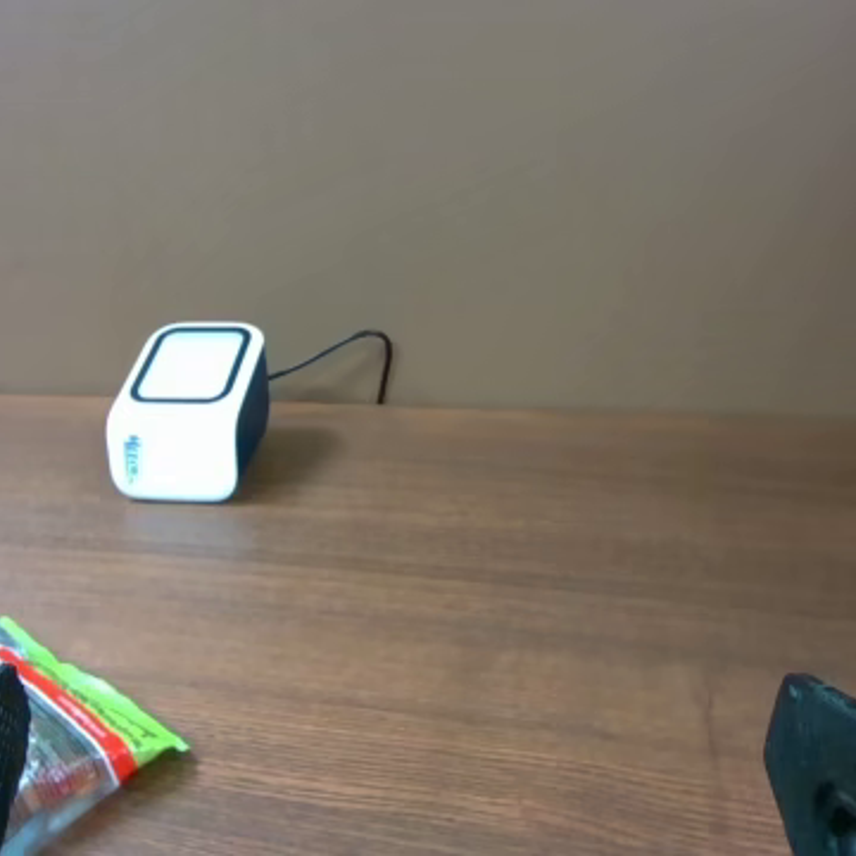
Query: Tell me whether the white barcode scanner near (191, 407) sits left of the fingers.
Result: Yes.
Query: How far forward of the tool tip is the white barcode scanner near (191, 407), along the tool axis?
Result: Still 388 mm.
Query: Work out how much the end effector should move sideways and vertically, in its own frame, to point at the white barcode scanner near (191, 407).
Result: Move 136 mm left and 126 mm down.
